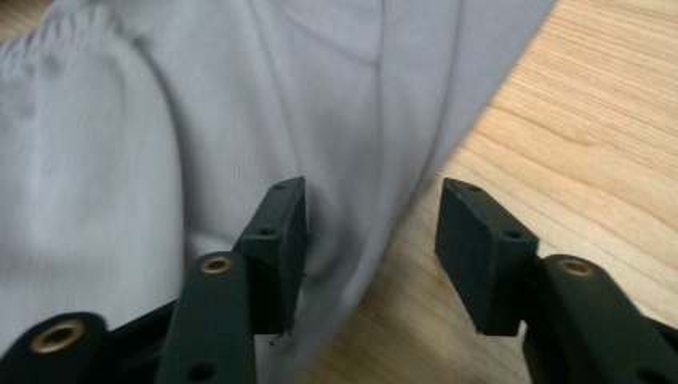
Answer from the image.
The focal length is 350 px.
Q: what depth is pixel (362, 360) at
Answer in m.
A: 0.101 m
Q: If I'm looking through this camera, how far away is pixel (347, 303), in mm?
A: 89 mm
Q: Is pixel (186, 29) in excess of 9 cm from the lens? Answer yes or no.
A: yes
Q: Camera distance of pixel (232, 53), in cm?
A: 14.2 cm
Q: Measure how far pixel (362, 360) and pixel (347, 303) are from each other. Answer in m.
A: 0.024 m
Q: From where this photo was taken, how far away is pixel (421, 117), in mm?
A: 114 mm
